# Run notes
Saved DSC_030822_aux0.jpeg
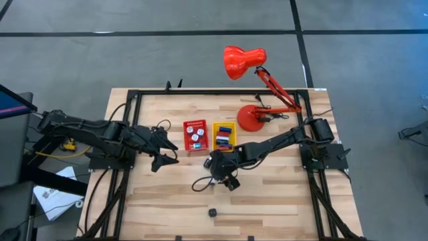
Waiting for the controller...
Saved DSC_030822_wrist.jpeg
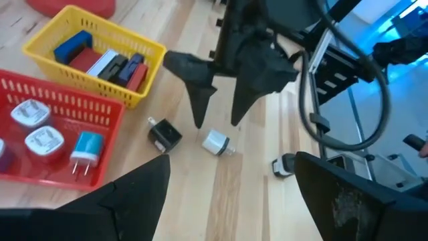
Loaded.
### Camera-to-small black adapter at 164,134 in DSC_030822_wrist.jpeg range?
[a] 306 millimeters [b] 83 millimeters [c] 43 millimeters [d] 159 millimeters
[a]

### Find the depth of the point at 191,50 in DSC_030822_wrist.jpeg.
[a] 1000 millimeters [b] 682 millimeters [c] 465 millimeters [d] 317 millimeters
[c]

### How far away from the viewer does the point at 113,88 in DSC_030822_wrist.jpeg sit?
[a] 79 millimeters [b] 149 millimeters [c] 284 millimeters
[c]

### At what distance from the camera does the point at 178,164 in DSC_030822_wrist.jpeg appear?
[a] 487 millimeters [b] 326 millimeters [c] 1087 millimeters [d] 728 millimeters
[b]

